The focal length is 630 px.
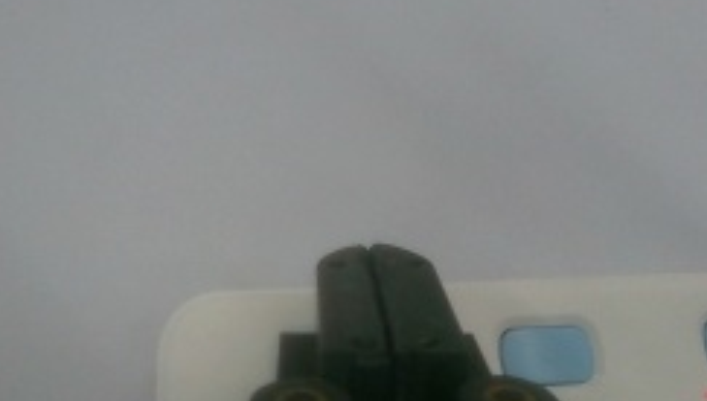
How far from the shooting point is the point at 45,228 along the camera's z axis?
5.96 inches

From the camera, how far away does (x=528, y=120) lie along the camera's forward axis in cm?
18.0

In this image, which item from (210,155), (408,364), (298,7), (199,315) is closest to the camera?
(408,364)

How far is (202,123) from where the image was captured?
16.7cm

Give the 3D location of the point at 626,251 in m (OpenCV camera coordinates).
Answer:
(0.071, 0.014, 0.169)

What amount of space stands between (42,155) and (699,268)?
17.3cm

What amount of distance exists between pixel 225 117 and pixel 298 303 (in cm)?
6.7

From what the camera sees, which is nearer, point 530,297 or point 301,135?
point 530,297

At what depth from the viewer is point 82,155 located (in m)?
0.16

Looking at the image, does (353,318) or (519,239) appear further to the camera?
(519,239)

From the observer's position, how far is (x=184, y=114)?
0.551ft

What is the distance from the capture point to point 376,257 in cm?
10.5

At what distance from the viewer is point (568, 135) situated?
0.18 m

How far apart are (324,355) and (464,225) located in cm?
9.5

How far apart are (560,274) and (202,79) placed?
10.7 cm

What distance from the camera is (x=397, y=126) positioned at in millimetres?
174

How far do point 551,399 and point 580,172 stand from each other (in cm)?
11.4

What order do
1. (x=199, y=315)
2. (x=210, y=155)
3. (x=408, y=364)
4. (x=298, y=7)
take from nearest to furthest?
(x=408, y=364) → (x=199, y=315) → (x=210, y=155) → (x=298, y=7)

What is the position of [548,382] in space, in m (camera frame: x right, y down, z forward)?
(0.037, 0.035, 0.122)

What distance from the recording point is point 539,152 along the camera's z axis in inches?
6.95

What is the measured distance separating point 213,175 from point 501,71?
0.283 feet

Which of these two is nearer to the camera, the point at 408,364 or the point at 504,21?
the point at 408,364

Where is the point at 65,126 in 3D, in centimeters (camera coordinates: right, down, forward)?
(-7.5, -1.9, 16.2)
